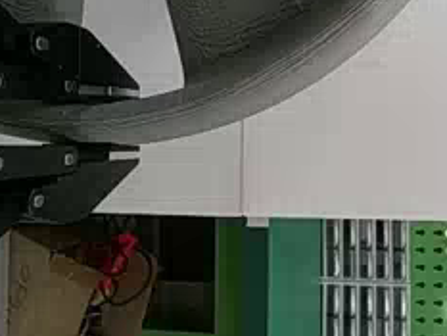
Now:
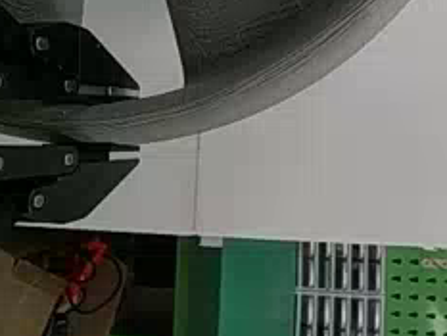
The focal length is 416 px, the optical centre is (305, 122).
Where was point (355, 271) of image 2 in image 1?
[380, 260]
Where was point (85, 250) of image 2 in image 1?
[116, 243]
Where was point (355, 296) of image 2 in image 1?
[381, 285]
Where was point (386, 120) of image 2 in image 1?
[427, 97]
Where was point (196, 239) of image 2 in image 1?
[243, 219]
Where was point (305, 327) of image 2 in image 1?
[332, 316]
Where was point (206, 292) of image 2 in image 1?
[253, 272]
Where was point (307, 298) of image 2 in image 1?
[333, 288]
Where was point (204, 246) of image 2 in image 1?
[250, 227]
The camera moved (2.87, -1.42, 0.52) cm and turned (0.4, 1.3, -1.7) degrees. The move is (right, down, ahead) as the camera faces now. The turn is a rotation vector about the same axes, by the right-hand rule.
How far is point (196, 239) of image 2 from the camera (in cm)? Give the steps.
Match in image 1: (243, 219)
Lens distortion: small
Corrected for the turn = (243, 219) rotated by (-0.4, -1.3, 1.7) degrees = (230, 220)
Disparity in x = 230 - 196 = 34 px
Pixels from centre = 230 - 305 = -75 px
Depth = (focal length * move right - pixels from centre * move ahead) / disparity = (416 * 2.87 - (-75) * 0.52) / 34 = (1193.92 - (-39)) / 34 = 1232.92 / 34 = 36.3 cm
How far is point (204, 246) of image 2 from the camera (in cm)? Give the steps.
Match in image 1: (250, 227)
Lens distortion: small
Corrected for the turn = (250, 227) rotated by (-0.4, -1.3, 1.7) degrees = (237, 229)
Disparity in x = 237 - 204 = 33 px
Pixels from centre = 237 - 305 = -68 px
Depth = (focal length * move right - pixels from centre * move ahead) / disparity = (416 * 2.87 - (-68) * 0.52) / 33 = (1193.92 - (-35.36)) / 33 = 1229.28 / 33 = 37.3 cm
